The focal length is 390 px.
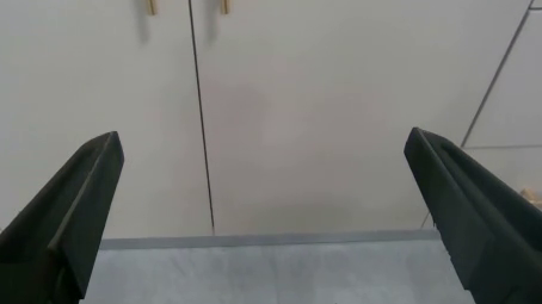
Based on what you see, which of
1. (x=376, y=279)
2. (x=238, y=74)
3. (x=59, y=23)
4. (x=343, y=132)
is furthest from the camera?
(x=376, y=279)

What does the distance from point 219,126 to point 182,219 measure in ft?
0.689

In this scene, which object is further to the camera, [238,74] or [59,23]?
[238,74]

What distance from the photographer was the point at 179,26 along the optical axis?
1.425ft

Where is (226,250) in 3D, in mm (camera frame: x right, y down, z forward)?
(-96, 207, 804)

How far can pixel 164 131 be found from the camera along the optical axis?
1.737ft

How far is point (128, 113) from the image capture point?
50.2 centimetres

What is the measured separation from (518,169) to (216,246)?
56.7cm

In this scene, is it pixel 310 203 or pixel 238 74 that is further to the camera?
pixel 310 203

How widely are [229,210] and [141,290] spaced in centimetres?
26.0

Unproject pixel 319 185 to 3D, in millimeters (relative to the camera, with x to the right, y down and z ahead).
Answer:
(76, 55, 644)

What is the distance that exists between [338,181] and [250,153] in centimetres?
16.2

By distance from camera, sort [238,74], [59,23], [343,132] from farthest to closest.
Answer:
1. [343,132]
2. [238,74]
3. [59,23]

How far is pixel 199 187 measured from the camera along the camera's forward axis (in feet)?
2.008

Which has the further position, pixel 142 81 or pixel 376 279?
pixel 376 279

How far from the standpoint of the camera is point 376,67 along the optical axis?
1.661ft

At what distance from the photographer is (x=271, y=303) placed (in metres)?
0.734

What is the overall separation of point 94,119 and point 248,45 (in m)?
0.228

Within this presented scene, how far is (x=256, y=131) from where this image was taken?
21.70 inches

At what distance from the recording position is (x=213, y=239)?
2.570 ft

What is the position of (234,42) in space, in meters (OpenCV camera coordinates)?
(-0.044, -0.129, 0.457)

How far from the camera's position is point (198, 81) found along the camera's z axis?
0.487 meters

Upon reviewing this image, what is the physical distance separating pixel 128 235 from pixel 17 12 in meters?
0.407
